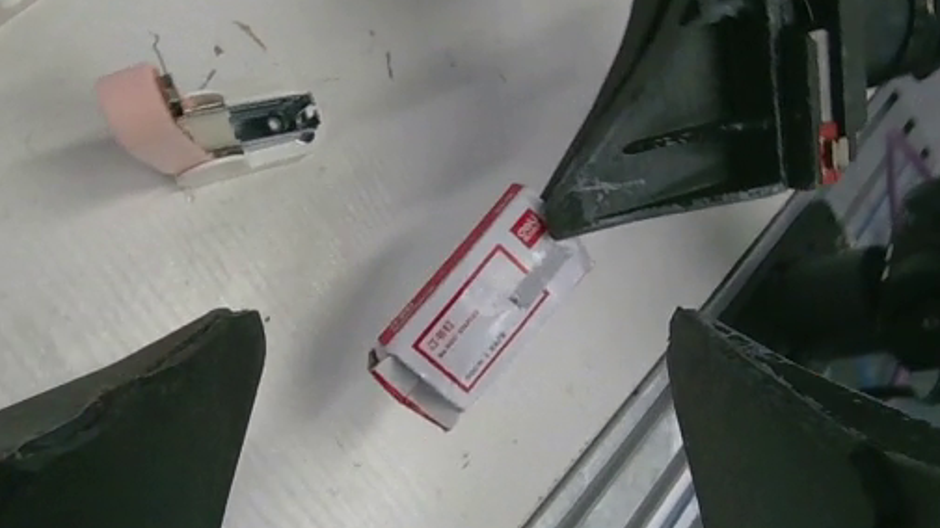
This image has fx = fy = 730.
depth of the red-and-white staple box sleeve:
233 mm.
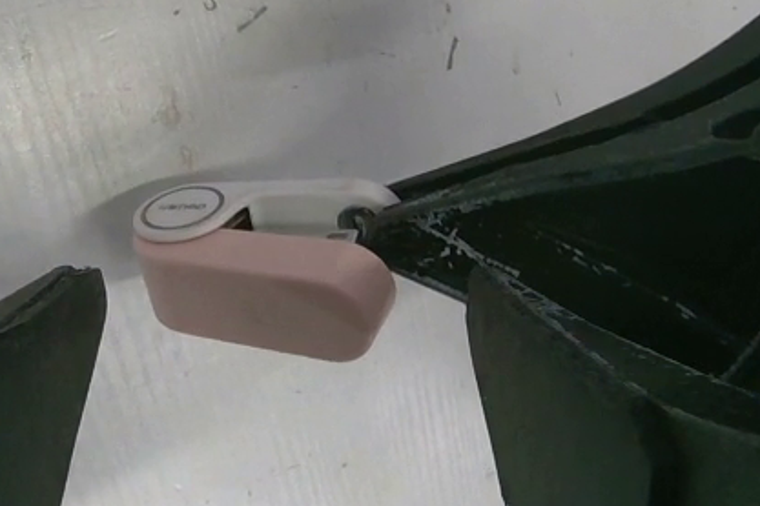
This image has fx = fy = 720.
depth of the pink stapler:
155 mm.
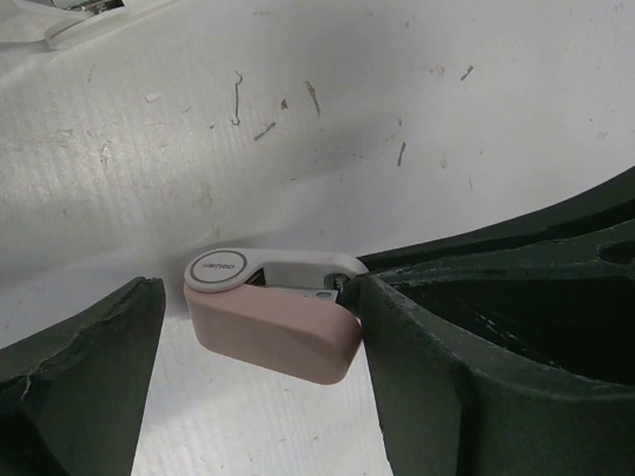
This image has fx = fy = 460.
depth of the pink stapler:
146 mm.
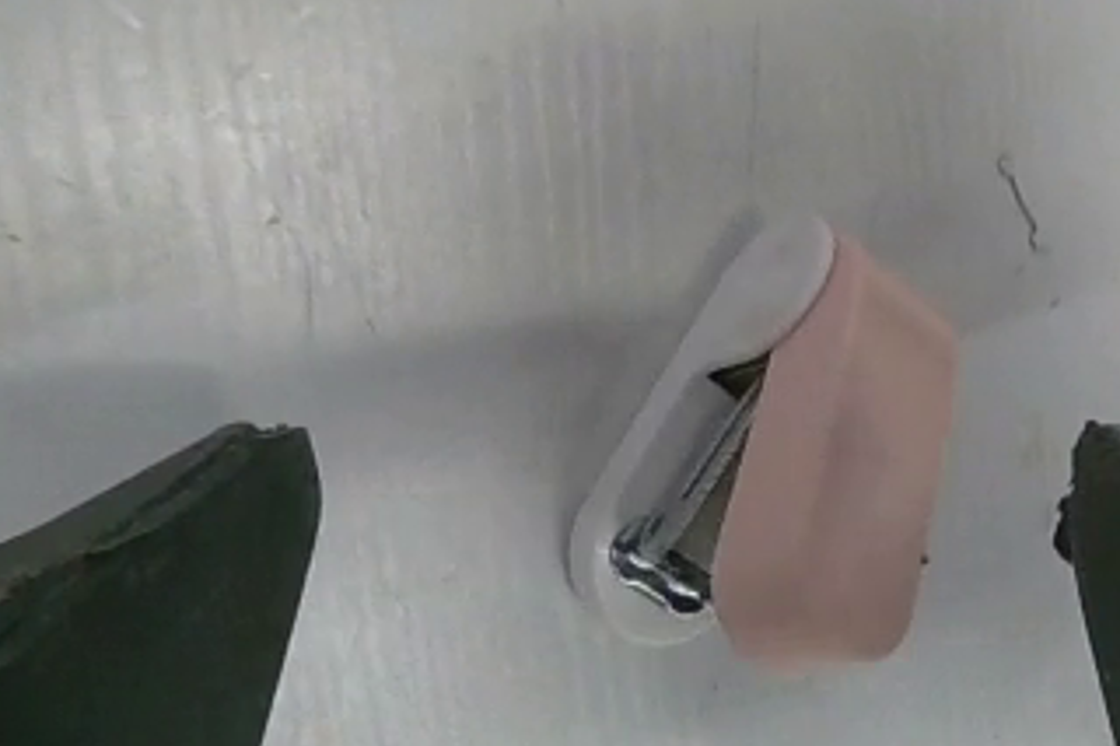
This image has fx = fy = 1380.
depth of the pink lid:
181 mm.
